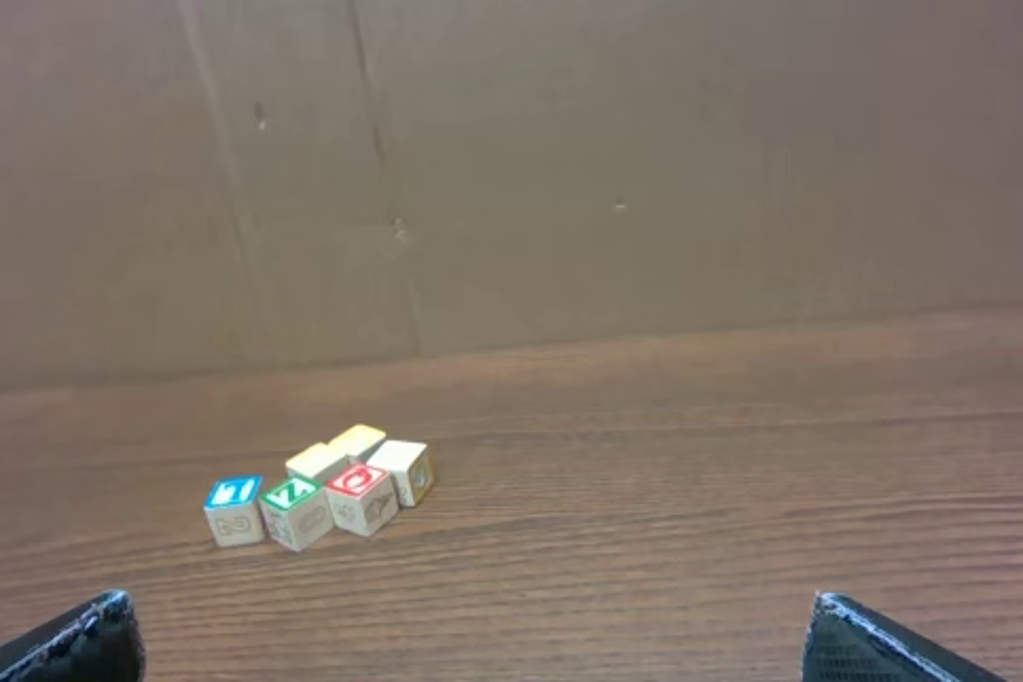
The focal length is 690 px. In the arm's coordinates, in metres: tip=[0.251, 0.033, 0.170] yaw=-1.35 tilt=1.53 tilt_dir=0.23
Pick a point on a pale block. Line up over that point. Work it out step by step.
Pale block: pixel (363, 500)
Where the gripper would land: below the picture
Gap right in the picture ≈ -0.090 m
Gap up in the picture ≈ 0.262 m
Picture right, in the arm's axes = (cos(yaw), sin(yaw)) = (cos(-1.35), sin(-1.35)) = (0.219, -0.976)
Picture up, in the arm's axes = (-sin(yaw), cos(yaw)) = (0.976, 0.219)
Move = gap right · picture right + gap up · picture up = -0.090 · (0.219, -0.976) + 0.262 · (0.976, 0.219) = (0.236, 0.145) m
Target = tip + move = (0.251, 0.033) + (0.236, 0.145) = (0.487, 0.178) m
Distance to move = √(0.236² + 0.145²) = 0.277 m
Lined up to begin with (within 0.02 m)? 0.277 ≥ 0.02, so no
